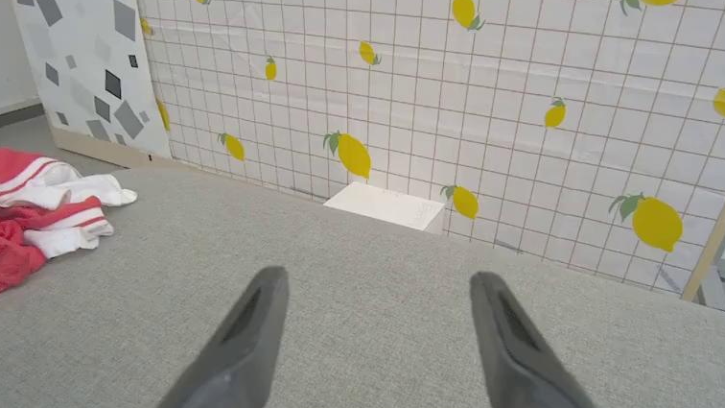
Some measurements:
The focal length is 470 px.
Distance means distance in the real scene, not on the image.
Prompt: How far are the spot at pixel (x=583, y=352) and the spot at pixel (x=251, y=399) from each other? Roughly is fine.
Response: 11 in

Prompt: how far between the spot at pixel (x=378, y=278) and the spot at pixel (x=604, y=41)
Roughly is fine.
Response: 24 in

Prompt: Range to the spot at pixel (x=9, y=259)? Roughly is fine.
Response: 13 in

Prompt: Quick one: depth of the spot at pixel (x=378, y=278)? Roughly is fine.
Response: 14 in

